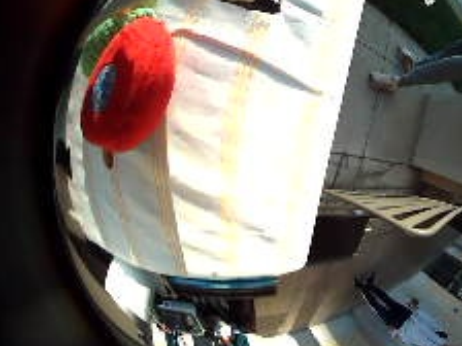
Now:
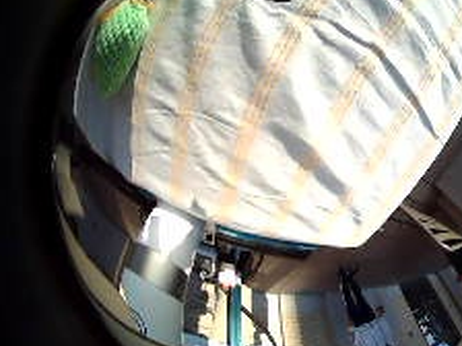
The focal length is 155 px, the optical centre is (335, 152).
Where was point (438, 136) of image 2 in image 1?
[322, 93]
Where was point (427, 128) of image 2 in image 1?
[294, 87]
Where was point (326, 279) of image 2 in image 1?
[347, 296]
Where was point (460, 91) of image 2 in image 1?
[332, 29]
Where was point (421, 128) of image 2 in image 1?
[283, 90]
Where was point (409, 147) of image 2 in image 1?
[276, 120]
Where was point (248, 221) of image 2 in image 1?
[159, 258]
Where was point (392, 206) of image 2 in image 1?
[309, 207]
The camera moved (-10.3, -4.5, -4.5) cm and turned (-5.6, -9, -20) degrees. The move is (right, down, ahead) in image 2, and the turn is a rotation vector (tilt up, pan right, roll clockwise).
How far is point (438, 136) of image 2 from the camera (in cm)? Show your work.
Same point in image 1: (322, 93)
Lens distortion: too large to triangulate
Estimated depth ~ 17.8 cm
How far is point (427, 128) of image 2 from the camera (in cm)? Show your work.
Same point in image 1: (294, 87)
Lens distortion: too large to triangulate
Estimated depth ~ 16.7 cm
